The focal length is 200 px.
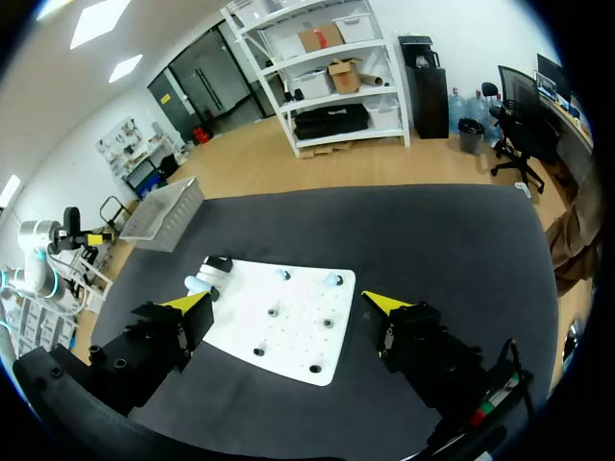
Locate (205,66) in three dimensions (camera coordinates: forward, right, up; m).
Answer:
(2.654, -1.655, 2.929)

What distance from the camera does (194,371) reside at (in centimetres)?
24.2

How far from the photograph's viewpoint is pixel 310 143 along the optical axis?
1.926 meters

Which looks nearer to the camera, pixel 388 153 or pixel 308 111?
pixel 388 153

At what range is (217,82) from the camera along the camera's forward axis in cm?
294.0

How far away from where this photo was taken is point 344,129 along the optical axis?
1.749m

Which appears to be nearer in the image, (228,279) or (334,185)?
(228,279)

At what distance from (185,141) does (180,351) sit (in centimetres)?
513.7

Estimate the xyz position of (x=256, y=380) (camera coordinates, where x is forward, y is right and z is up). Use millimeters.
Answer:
(212, -52, -212)

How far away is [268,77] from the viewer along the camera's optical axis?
8.153 ft

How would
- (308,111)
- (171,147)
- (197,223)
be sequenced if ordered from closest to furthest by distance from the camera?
(197,223) < (308,111) < (171,147)

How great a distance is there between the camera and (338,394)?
17.1cm

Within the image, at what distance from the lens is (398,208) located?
314 millimetres

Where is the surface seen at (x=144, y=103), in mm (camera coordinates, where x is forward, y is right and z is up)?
(2926, -3262, 2643)

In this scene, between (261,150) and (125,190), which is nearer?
(261,150)

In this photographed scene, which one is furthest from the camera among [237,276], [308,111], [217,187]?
[217,187]

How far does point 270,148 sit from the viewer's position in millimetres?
2465

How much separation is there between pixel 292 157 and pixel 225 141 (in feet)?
6.779

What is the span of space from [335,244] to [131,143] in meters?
4.425

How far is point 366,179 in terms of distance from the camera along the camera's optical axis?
1482mm

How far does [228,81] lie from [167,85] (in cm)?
147.9

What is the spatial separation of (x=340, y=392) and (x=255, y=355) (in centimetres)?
12.5

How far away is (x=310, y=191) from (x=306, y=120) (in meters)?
1.686
